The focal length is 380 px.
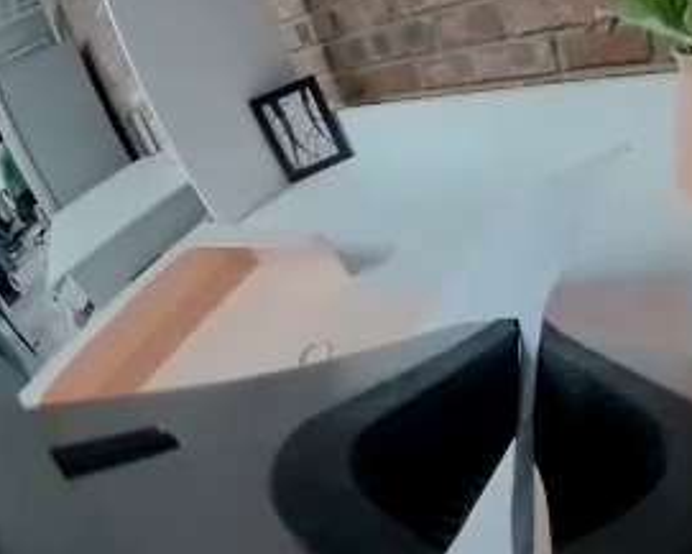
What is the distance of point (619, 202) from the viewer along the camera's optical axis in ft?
0.912

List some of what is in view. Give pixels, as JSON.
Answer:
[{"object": "sheet", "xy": [529, 238]}]

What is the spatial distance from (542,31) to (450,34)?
140 millimetres

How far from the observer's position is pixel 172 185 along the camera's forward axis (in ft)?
3.929

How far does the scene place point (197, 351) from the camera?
435mm

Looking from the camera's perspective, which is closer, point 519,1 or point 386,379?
point 386,379

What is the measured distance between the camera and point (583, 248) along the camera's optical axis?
27.0 centimetres

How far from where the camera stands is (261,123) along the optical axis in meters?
0.631

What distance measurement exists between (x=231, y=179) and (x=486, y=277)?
0.461m

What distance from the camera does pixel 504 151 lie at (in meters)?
0.436

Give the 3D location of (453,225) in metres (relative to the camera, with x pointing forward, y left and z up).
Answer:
(0.383, -0.104, 0.048)

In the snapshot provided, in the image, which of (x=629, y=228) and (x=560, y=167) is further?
(x=560, y=167)

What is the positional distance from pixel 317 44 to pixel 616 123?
563 millimetres

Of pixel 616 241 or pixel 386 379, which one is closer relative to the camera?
pixel 386 379

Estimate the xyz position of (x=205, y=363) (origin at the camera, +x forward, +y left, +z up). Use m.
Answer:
(0.414, 0.135, -0.085)

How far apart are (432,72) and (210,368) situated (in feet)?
1.546

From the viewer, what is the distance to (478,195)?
1.308 ft

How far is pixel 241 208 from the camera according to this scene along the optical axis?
2.153 feet
